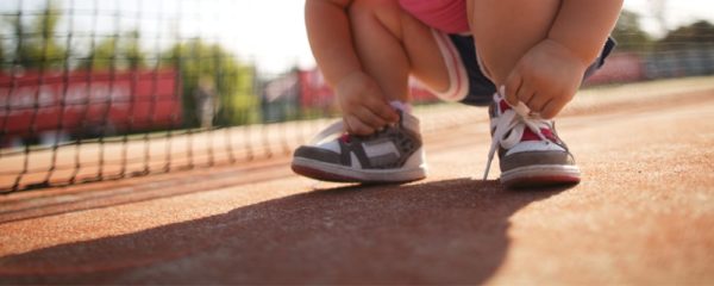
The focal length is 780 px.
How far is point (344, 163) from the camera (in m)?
0.870
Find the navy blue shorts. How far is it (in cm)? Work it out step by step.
Pixel: (473, 73)
Endpoints: (446, 68), (603, 63)
Size in pixels = √((603 − 446)² + (68 − 63)²) = 157 px
Actual size ≈ 19.6 cm
Depth = focal length × actual size / size in pixels = 780 × 19.6 / 157 = 97.4 cm
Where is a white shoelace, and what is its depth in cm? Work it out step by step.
Pixel: (514, 126)
Endpoints: (483, 179), (528, 110)
Size in pixels = √((528 − 483)² + (179 − 110)²) = 82 px
Actual size ≈ 8.3 cm
Depth = focal length × actual size / size in pixels = 780 × 8.3 / 82 = 79.0 cm
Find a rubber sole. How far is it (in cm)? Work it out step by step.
Pixel: (354, 174)
Endpoints: (290, 167), (425, 176)
Size in pixels = √((425 − 290)² + (176 − 167)²) = 135 px
Actual size ≈ 15.0 cm
Depth = focal length × actual size / size in pixels = 780 × 15.0 / 135 = 86.7 cm
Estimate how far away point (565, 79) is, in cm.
73.9
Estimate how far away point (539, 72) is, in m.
0.731
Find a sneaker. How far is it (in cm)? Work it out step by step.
Pixel: (364, 155)
Endpoints: (293, 161), (423, 150)
Size in pixels = √((423 − 293)² + (161 − 150)²) = 130 px
Actual size ≈ 14.8 cm
Depth = focal length × actual size / size in pixels = 780 × 14.8 / 130 = 88.8 cm
